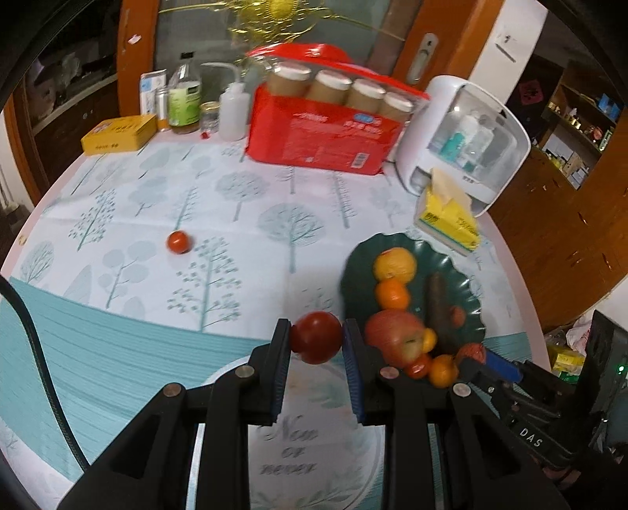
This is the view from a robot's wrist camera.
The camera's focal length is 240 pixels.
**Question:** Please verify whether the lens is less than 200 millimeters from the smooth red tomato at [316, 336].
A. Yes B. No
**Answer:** A

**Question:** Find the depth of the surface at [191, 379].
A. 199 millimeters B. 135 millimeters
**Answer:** A

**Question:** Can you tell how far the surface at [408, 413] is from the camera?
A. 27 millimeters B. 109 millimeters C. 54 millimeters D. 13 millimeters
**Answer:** C

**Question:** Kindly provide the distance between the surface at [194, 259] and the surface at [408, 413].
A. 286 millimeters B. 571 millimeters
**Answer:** A

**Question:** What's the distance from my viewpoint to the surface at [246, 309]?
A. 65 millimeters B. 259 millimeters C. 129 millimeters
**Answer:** B

